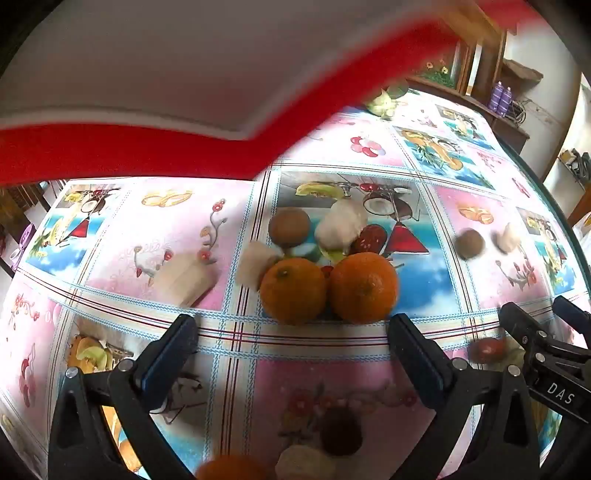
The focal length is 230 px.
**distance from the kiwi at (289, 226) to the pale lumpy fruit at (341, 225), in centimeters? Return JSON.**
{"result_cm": 3.8}

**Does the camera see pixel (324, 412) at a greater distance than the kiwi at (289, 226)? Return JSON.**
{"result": false}

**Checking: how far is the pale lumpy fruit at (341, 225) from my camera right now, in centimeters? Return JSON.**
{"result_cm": 14.6}

